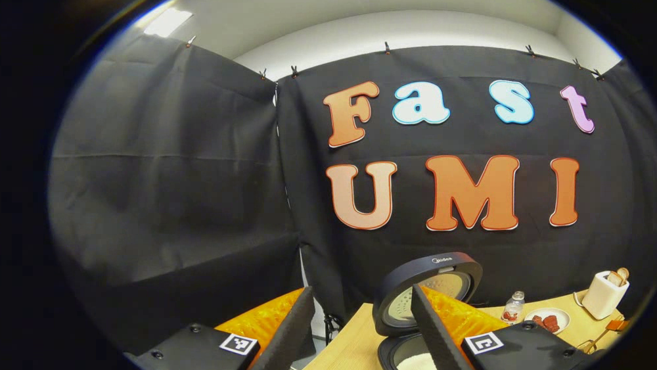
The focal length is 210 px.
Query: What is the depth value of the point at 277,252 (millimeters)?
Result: The camera is 890 mm from the point at 277,252.
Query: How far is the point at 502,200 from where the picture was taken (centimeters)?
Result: 55.1 cm.
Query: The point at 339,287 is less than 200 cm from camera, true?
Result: yes
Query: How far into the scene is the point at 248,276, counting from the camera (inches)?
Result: It's roughly 28.2 in from the lens.
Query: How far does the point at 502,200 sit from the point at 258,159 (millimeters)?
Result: I'd say 1014 mm.
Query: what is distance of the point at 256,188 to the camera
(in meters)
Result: 0.874 m.
